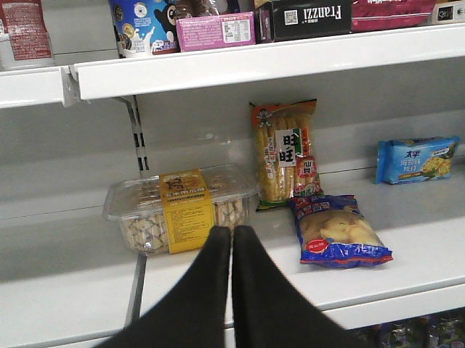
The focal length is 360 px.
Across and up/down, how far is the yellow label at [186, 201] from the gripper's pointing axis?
You'd move 67 millimetres left and 170 millimetres down.
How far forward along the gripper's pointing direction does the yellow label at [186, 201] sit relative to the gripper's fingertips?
368 millimetres ahead.
